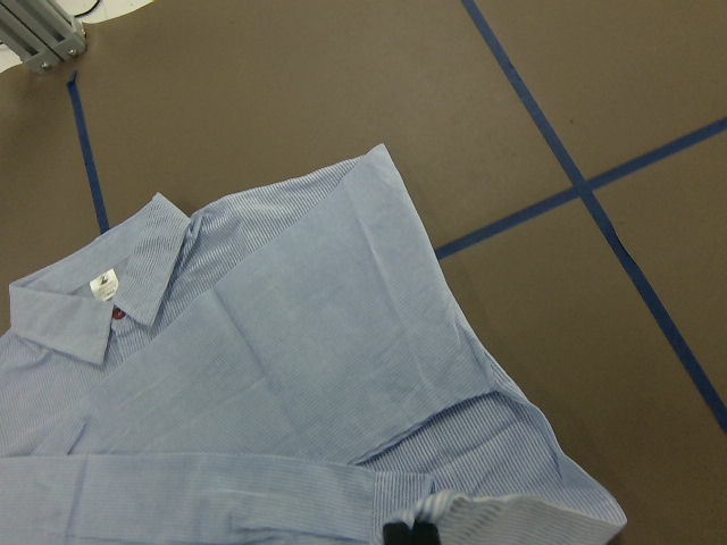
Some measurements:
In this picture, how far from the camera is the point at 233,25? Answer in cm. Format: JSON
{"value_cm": 54.2}

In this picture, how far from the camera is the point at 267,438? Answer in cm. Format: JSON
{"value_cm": 39.1}

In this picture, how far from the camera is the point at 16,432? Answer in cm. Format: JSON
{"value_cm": 44.8}

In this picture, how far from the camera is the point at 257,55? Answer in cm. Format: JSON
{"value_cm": 52.4}

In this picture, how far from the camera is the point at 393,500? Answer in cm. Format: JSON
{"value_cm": 37.1}

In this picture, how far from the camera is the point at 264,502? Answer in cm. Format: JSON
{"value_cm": 37.9}

